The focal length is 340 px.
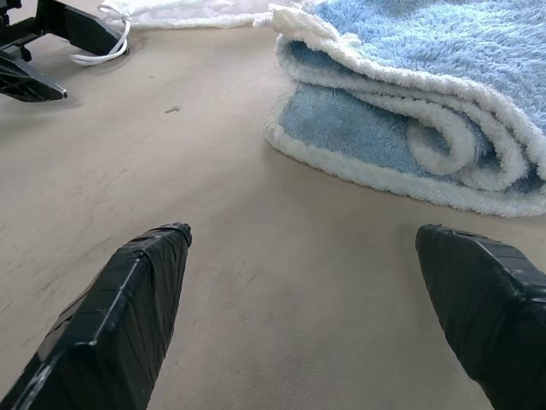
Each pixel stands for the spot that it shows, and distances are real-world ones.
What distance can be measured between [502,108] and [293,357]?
0.100 meters

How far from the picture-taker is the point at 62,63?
26.0 cm

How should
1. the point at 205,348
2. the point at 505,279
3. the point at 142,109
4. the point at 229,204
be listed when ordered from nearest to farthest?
1. the point at 505,279
2. the point at 205,348
3. the point at 229,204
4. the point at 142,109

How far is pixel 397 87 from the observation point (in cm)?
12.6

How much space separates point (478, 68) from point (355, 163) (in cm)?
5.2

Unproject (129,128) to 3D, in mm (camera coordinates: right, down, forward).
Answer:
(-77, -43, 185)

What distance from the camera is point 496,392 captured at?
64 millimetres

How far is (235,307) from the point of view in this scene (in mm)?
106

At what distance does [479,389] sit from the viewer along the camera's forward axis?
7.8 centimetres

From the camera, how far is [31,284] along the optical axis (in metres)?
0.124

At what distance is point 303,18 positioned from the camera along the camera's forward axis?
0.142 metres

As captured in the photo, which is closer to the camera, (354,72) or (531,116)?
(531,116)

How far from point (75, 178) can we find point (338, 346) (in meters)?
0.143

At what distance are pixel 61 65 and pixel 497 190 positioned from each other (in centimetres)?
29.8

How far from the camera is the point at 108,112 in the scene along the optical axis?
200mm

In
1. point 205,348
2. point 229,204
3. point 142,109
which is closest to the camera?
point 205,348

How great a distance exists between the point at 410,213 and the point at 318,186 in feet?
0.118

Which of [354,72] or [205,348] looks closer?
[205,348]

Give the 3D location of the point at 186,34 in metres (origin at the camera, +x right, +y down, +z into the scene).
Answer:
(-0.065, -0.135, 0.263)

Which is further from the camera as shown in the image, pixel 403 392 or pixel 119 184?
pixel 119 184

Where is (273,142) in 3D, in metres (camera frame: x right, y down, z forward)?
(0.002, -0.029, 0.154)

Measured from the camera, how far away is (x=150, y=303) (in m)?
0.069

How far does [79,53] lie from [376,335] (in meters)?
0.300
